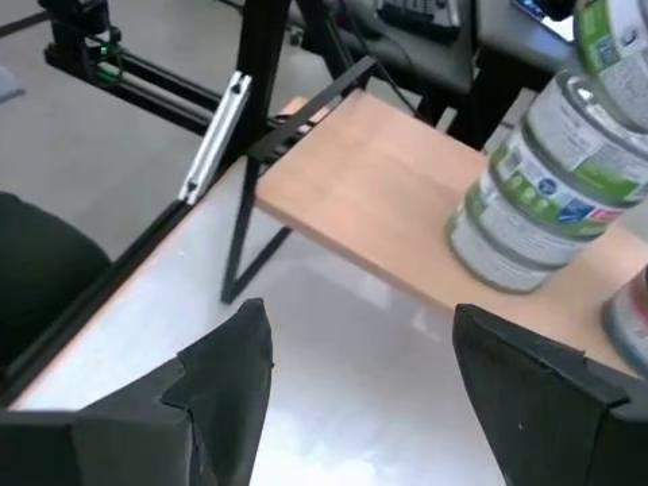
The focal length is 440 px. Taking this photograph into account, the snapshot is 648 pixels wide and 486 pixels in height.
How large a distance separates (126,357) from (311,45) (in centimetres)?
32.9

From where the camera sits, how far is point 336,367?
397 millimetres

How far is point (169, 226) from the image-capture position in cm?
45.3

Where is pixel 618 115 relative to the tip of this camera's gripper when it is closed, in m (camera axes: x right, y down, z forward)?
(0.135, -0.083, 0.105)

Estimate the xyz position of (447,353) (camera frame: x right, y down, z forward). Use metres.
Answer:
(0.125, 0.112, 0.441)

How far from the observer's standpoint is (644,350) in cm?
27.3

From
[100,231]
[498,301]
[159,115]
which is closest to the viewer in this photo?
[498,301]

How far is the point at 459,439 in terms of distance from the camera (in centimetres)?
38.4

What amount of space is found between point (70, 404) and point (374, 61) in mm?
380

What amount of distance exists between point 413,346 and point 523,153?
0.787 feet

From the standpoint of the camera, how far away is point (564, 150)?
9.24 inches

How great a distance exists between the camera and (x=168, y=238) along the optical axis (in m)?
0.44

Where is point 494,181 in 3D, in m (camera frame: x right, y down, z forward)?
(0.108, -0.039, 0.275)

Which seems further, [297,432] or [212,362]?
[297,432]

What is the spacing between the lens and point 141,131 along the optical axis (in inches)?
68.32

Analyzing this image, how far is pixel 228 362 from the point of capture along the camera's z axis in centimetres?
7.2

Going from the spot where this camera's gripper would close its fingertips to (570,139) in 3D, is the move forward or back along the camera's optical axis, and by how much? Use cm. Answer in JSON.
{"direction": "forward", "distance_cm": 12.3}

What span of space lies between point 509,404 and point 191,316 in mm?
348

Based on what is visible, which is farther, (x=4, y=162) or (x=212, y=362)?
(x=4, y=162)

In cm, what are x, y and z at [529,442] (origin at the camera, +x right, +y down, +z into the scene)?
(3.5, 3.4, 7.4)

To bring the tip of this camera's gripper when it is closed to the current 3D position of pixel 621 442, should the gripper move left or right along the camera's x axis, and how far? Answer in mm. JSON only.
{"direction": "right", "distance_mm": 26}

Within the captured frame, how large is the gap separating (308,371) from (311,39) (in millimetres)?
313

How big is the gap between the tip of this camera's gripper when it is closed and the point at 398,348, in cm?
33.6

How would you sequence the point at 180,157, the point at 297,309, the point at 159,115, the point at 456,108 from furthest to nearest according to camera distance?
the point at 180,157
the point at 456,108
the point at 159,115
the point at 297,309

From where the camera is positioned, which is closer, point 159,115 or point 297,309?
point 297,309

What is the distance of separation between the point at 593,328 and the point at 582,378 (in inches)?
11.19

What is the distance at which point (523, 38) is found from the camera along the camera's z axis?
701 mm
